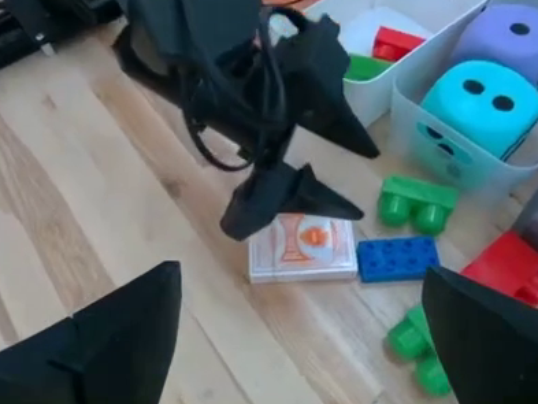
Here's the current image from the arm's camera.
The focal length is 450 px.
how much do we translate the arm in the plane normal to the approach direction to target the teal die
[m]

right: 0.17, up: 0.01

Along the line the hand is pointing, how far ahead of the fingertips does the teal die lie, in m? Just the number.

0.28

